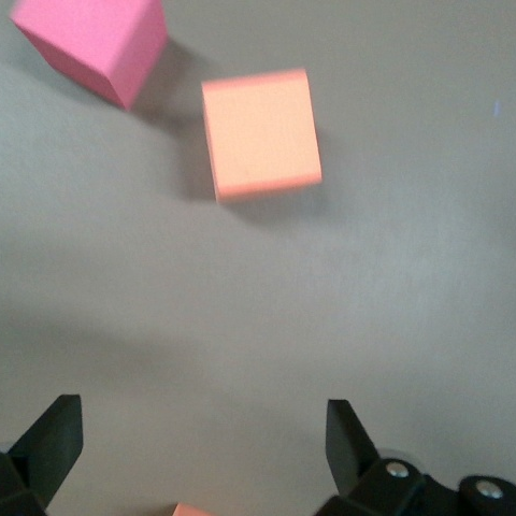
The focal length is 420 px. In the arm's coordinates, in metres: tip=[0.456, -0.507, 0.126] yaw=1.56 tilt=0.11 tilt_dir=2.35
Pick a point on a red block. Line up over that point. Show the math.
Red block: pixel (94, 44)
Going straight down, the gripper lands at: (203, 348)
Gap right in the image ≈ -0.057 m
Gap up in the image ≈ 0.182 m
Image right, in the arm's axes = (cos(yaw), sin(yaw)) = (cos(1.56), sin(1.56)) = (0.011, 1.000)
Image up, in the arm's axes = (-sin(yaw), cos(yaw)) = (-1.000, 0.011)
Move = gap right × image right + gap up × image up = -0.057 × (0.011, 1.000) + 0.182 × (-1.000, 0.011) = (-0.183, -0.055) m
New position = tip + move = (0.456, -0.507) + (-0.183, -0.055) = (0.273, -0.562) m
Length of the move = √((-0.183)² + (-0.055)²) = 0.191 m
Lined up before the move (within 0.02 m)? 0.191 ≥ 0.02, so no
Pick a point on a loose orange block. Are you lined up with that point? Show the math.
Loose orange block: pixel (259, 130)
Going straight down, the gripper lands at: (203, 348)
Gap right in the image ≈ 0.034 m
Gap up in the image ≈ 0.134 m
Image right, in the arm's axes = (cos(yaw), sin(yaw)) = (cos(1.56), sin(1.56)) = (0.011, 1.000)
Image up, in the arm's axes = (-sin(yaw), cos(yaw)) = (-1.000, 0.011)
Move = gap right × image right + gap up × image up = 0.034 × (0.011, 1.000) + 0.134 × (-1.000, 0.011) = (-0.134, 0.035) m
New position = tip + move = (0.456, -0.507) + (-0.134, 0.035) = (0.322, -0.472) m
Length of the move = √((-0.134)² + 0.035²) = 0.138 m
Lined up (within 0.02 m)? 0.138 ≥ 0.02, so no
